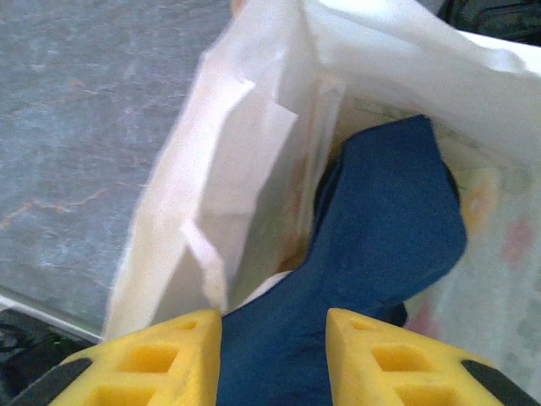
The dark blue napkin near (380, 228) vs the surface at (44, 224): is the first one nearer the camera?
yes

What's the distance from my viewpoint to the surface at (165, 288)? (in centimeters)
8.8

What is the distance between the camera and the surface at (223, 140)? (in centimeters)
8.4

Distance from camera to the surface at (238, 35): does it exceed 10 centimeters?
no

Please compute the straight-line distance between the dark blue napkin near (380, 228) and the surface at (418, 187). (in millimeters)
29

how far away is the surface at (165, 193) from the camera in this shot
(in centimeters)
8.4

